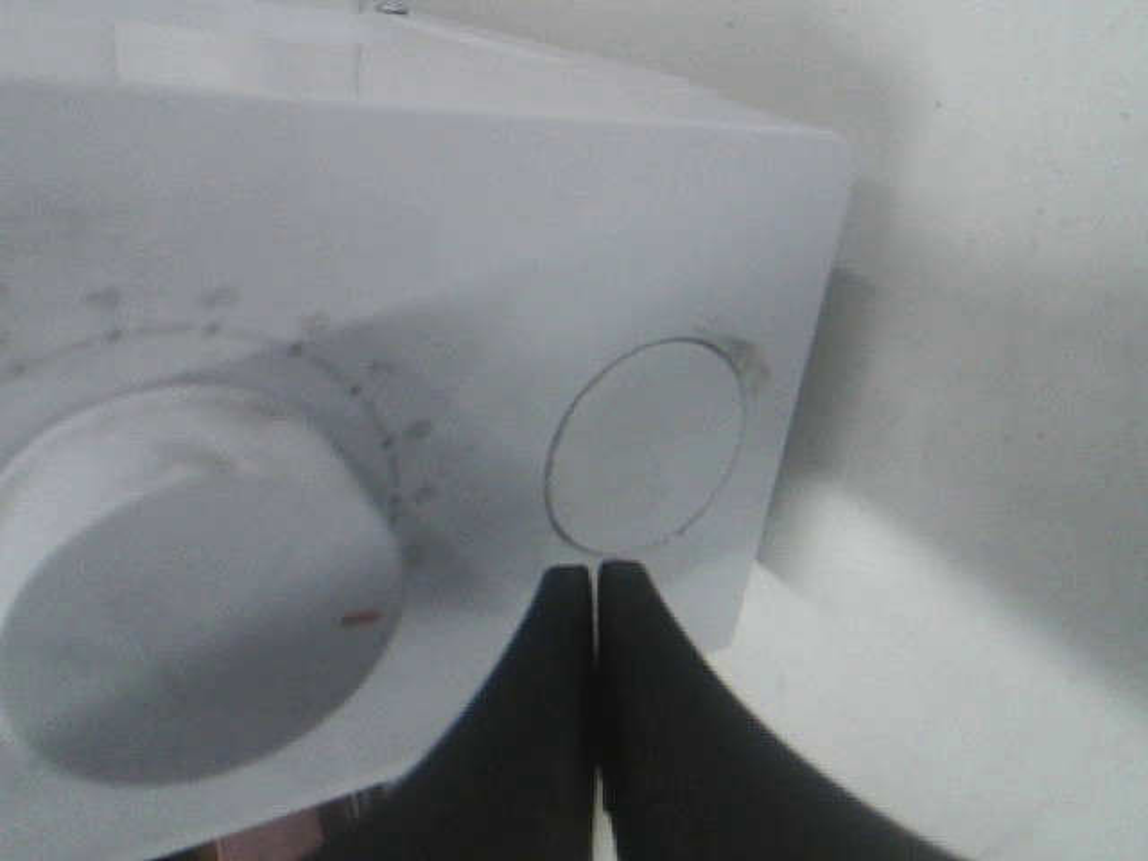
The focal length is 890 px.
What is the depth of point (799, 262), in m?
0.125
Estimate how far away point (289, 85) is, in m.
0.090
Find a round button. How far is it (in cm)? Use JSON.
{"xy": [646, 443], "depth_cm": 12.4}
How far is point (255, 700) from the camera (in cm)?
9.0
